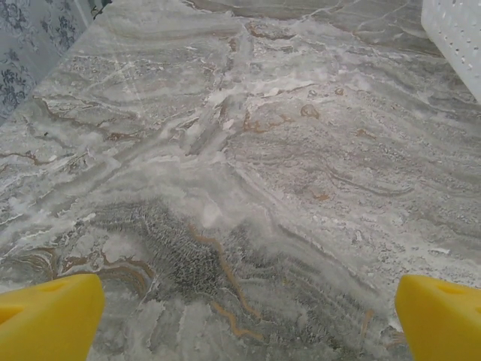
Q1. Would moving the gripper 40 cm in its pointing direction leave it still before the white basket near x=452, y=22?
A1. No.

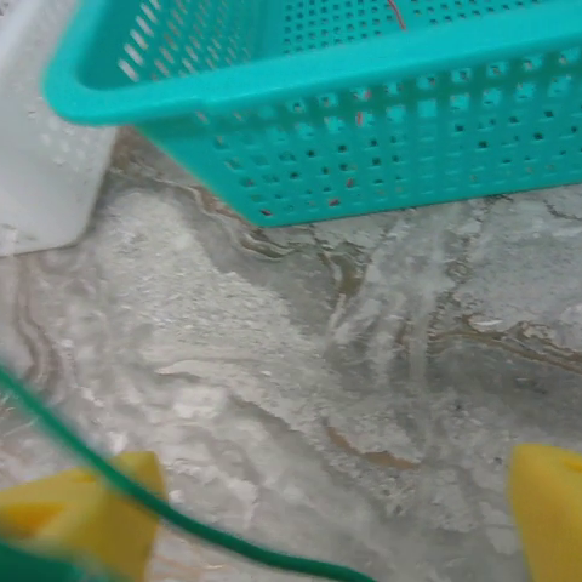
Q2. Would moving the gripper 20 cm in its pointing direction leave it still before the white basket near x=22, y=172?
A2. No.

